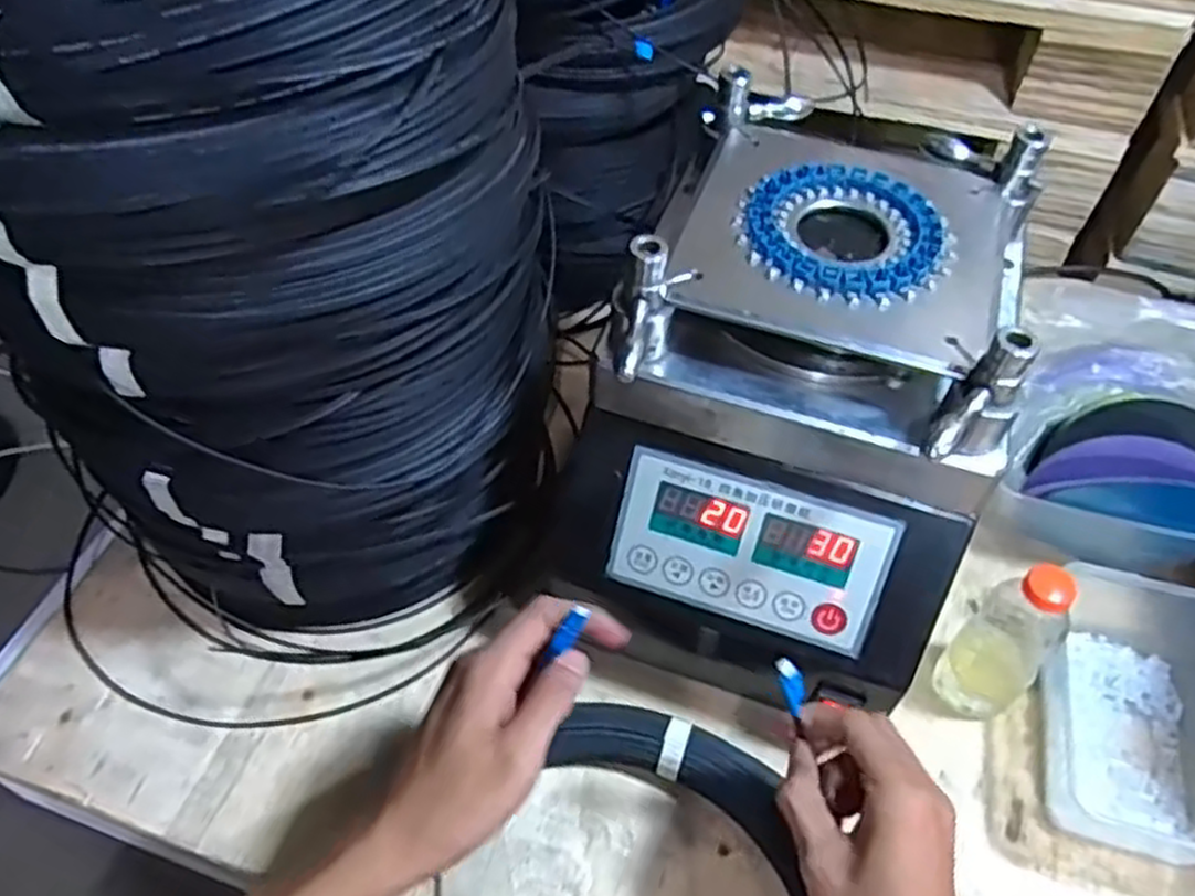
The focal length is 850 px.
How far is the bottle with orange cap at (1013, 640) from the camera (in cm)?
53.7
